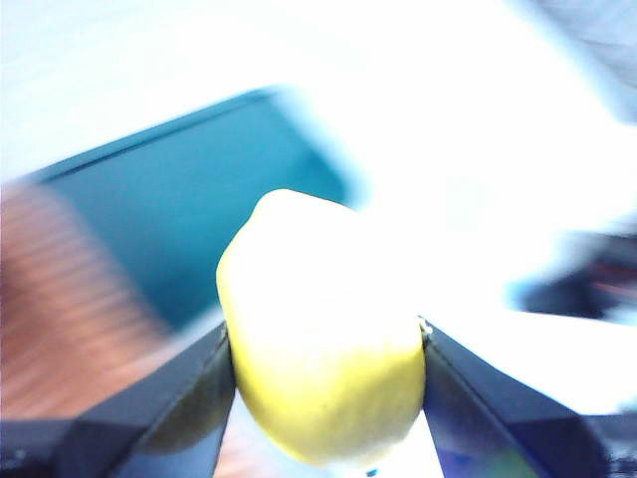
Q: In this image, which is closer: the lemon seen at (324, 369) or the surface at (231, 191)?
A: The lemon seen at (324, 369) is in front.
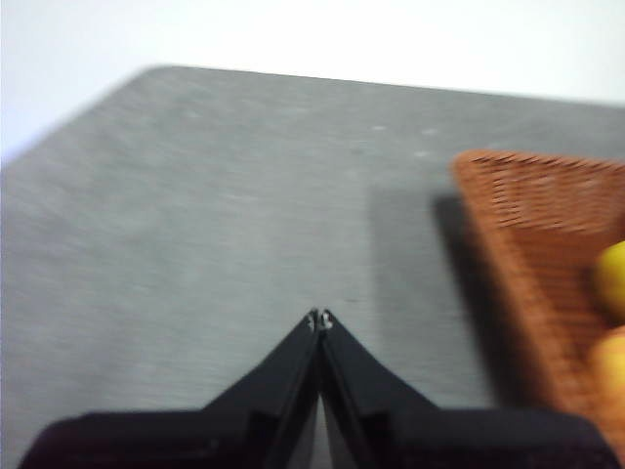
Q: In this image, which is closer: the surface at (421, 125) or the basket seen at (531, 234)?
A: The basket seen at (531, 234) is in front.
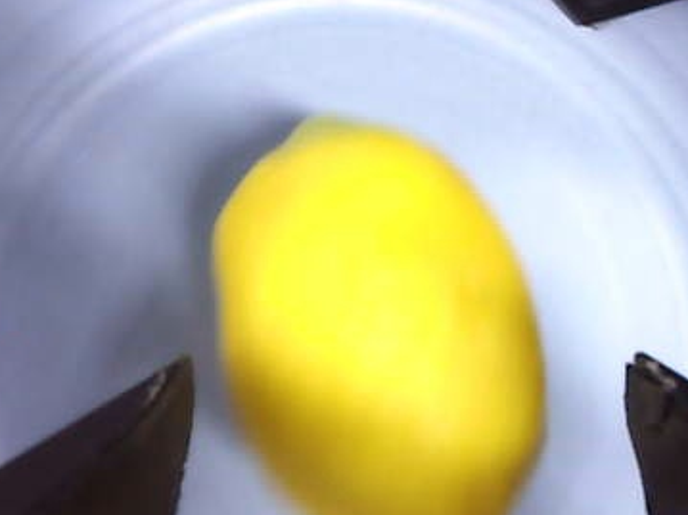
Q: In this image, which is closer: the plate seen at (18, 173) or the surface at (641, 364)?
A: The surface at (641, 364) is in front.
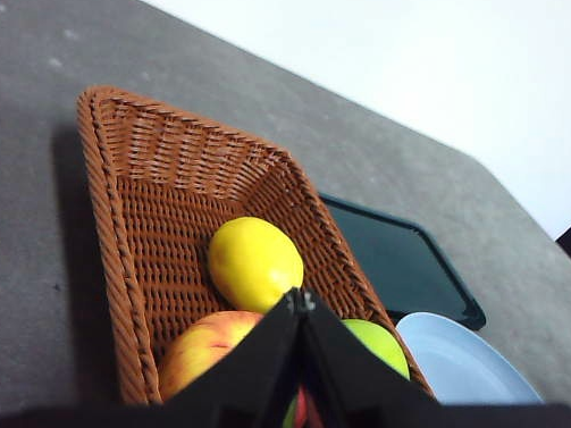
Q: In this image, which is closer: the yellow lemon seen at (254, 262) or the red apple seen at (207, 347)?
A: The red apple is in front.
